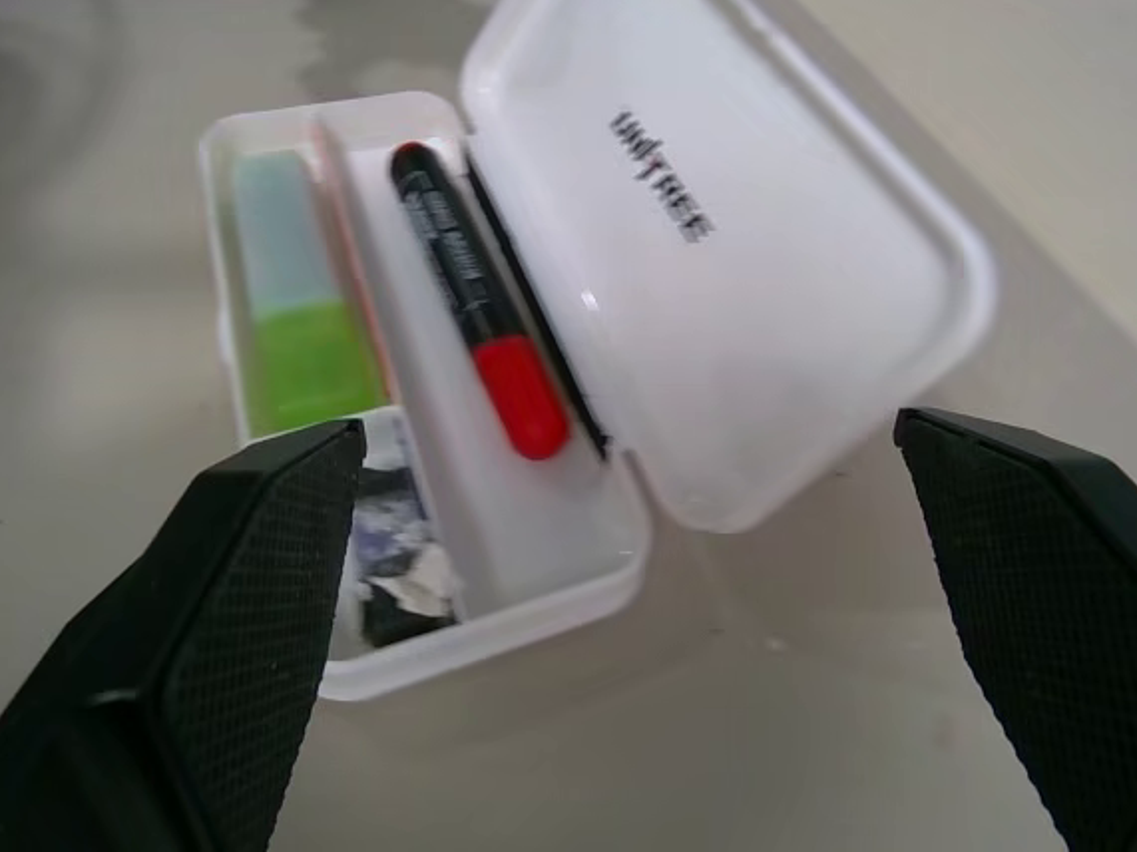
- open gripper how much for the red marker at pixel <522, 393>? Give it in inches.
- 0.7 in
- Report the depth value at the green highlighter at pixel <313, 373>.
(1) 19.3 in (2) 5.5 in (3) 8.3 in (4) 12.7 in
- 3
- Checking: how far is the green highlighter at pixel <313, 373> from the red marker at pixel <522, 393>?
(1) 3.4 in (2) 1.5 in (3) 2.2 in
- 3
